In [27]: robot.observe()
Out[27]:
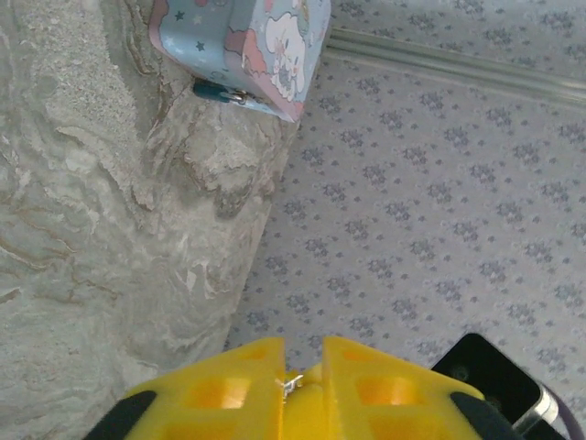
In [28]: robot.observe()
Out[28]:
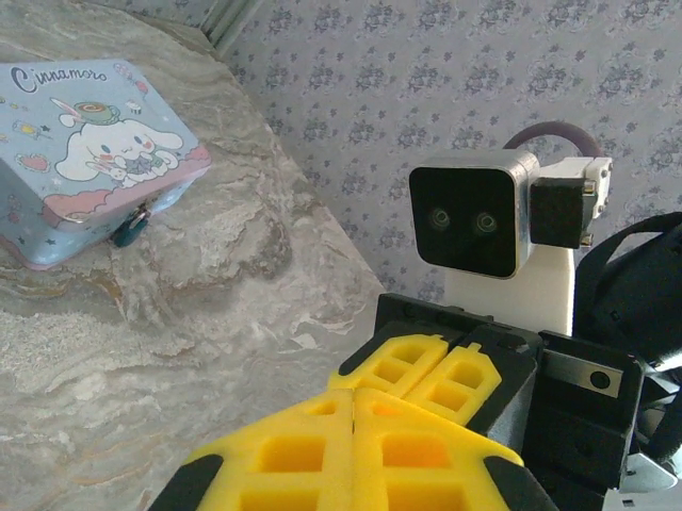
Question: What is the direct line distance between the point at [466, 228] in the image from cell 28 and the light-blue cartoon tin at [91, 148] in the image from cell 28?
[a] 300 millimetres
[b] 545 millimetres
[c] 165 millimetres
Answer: [a] 300 millimetres

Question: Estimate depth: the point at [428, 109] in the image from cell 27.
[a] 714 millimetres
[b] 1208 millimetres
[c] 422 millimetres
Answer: [a] 714 millimetres

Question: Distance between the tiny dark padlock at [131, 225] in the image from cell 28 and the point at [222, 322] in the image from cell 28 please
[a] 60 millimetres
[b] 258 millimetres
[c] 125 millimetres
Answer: [c] 125 millimetres

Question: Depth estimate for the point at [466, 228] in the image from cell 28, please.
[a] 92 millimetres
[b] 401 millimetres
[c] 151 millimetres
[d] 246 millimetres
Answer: [c] 151 millimetres

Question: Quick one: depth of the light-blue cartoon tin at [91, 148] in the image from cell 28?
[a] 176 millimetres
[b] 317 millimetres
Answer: [b] 317 millimetres

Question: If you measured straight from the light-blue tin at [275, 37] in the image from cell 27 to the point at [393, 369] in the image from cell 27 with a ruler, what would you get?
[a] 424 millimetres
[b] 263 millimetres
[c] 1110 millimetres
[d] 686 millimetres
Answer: [b] 263 millimetres

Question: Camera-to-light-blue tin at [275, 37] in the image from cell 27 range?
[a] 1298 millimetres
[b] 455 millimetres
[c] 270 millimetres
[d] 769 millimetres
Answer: [c] 270 millimetres

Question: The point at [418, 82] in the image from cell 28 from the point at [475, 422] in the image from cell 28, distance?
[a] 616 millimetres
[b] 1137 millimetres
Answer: [a] 616 millimetres

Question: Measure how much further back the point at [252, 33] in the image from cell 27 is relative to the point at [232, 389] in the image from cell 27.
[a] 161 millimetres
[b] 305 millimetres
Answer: [a] 161 millimetres

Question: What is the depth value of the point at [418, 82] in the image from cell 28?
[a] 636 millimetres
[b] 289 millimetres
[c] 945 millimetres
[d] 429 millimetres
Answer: [a] 636 millimetres

